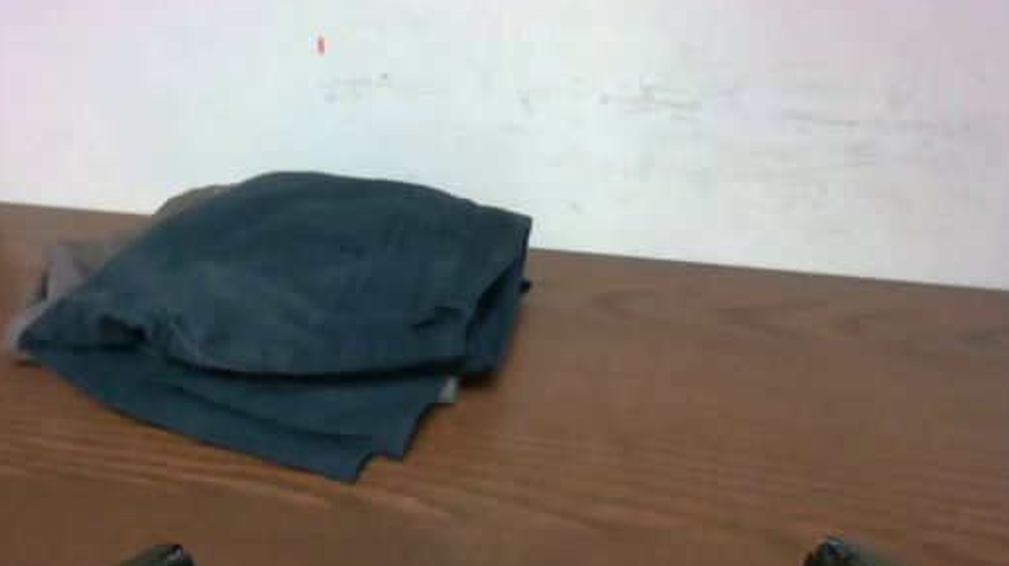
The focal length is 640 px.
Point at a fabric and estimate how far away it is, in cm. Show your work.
Position in the image: (276, 327)
Edges: (117, 255), (496, 367)
Size in pixels = sqrt((496 - 117)**2 + (367 - 255)**2) = 395 px
Physical size ~ 25.2 cm
Distance from the camera = focal length * physical size / size in pixels = 640 * 25.2 / 395 = 40.8 cm
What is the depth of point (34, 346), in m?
0.369
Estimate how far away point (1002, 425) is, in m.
0.418
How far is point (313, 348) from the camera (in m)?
0.374
